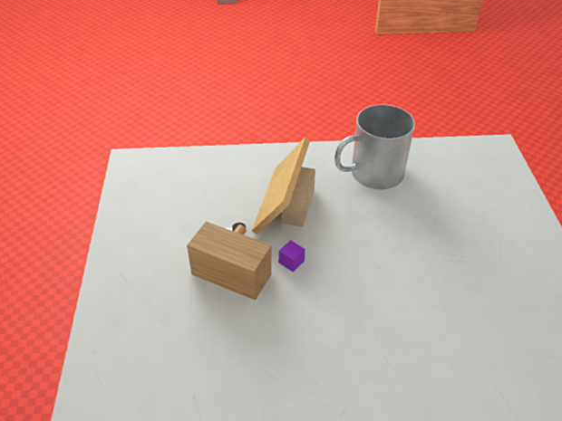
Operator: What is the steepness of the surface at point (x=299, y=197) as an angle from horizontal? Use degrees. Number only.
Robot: 0
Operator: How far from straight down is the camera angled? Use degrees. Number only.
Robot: 45
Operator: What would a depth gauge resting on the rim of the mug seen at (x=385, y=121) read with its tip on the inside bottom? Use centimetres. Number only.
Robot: 10.7
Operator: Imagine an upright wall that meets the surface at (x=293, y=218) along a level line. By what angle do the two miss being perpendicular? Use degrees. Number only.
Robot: 90
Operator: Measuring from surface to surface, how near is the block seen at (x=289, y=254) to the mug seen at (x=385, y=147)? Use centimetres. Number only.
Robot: 17.3
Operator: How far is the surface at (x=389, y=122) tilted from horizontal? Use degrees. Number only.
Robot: 90
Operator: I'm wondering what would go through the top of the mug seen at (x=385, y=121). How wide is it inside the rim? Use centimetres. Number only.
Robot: 9.1
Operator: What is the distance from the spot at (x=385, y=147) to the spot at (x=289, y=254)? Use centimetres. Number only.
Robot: 24.0
